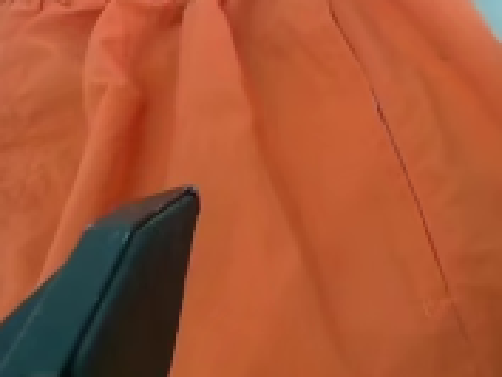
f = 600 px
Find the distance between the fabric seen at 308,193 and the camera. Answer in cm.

18.9

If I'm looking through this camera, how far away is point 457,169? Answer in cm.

17.4

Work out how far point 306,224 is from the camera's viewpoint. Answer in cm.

18.4

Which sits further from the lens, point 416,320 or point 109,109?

point 109,109

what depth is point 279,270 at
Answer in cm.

17.7

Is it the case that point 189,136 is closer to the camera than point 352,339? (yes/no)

no

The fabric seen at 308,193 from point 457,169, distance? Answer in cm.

4.7

